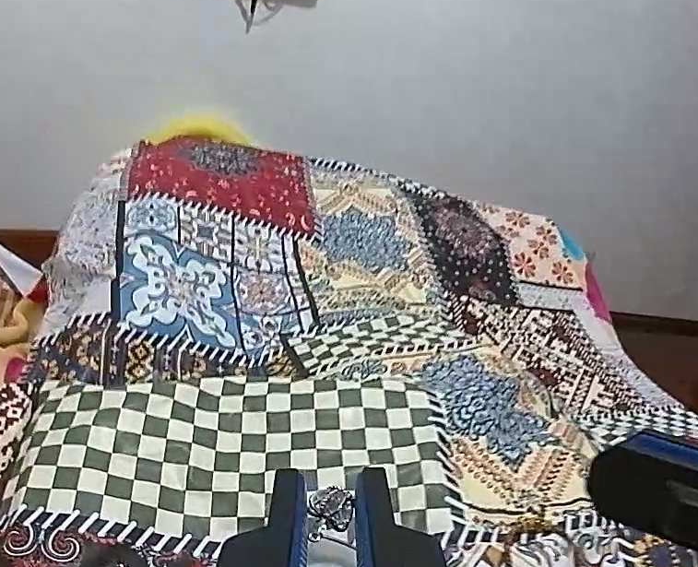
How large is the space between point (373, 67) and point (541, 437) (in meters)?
1.222

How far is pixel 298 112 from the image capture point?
4.679 ft

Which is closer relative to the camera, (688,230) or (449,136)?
(449,136)

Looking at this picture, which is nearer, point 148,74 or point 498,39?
point 148,74

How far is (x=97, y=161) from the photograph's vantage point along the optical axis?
1360 mm

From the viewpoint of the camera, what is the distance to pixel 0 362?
0.465 m

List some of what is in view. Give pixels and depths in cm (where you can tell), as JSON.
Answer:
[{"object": "patchwork bedspread", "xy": [242, 433], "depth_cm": 32.6}, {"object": "gold chain", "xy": [546, 561]}]

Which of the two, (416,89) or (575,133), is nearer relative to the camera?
(416,89)

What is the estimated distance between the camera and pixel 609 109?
1578mm

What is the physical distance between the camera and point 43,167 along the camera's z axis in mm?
1323

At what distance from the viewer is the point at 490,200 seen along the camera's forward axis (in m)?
1.665

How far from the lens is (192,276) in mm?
563

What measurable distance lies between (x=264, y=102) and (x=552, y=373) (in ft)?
3.428

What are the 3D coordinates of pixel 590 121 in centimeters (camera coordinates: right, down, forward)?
(73.9, -51.3, 158.8)

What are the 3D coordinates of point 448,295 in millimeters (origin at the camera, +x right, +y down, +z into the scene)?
(123, 14, 693)

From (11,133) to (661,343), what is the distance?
7.665ft

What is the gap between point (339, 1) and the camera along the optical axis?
129.9 cm

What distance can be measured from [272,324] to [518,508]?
336 millimetres
